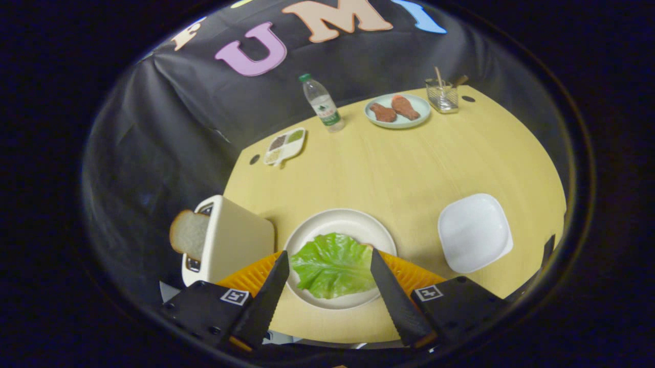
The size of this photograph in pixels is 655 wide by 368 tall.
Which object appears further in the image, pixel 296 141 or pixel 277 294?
pixel 296 141

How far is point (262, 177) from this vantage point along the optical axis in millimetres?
536

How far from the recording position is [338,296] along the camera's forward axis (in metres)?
0.22

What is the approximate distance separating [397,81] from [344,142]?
516 millimetres

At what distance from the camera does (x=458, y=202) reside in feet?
0.81

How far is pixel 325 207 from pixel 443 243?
0.25m

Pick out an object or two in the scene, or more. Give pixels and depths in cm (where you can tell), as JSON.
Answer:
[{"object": "water bottle", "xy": [321, 104]}, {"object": "small divided dish", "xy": [285, 146], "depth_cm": 56.1}, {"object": "square white tray", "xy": [474, 231]}, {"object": "round white plate", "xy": [340, 221], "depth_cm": 31.6}, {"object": "cream toaster", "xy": [233, 240], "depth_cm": 24.2}, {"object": "yellow table", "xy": [389, 168], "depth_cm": 36.2}]

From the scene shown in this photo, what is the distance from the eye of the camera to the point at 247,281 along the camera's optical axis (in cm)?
8.3

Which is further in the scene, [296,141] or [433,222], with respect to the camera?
[296,141]

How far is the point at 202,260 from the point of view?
0.17 meters

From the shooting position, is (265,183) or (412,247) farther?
(265,183)

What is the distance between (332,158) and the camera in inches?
17.96

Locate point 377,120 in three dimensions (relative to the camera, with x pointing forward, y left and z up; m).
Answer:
(0.436, -0.130, 0.233)

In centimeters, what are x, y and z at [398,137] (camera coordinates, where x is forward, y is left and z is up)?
(40.9, -18.0, 16.6)

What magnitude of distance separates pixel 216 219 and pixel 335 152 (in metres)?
0.36

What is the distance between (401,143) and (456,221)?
0.861 feet

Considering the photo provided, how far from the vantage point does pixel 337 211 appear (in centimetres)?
31.5

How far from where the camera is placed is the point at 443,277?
0.623 ft
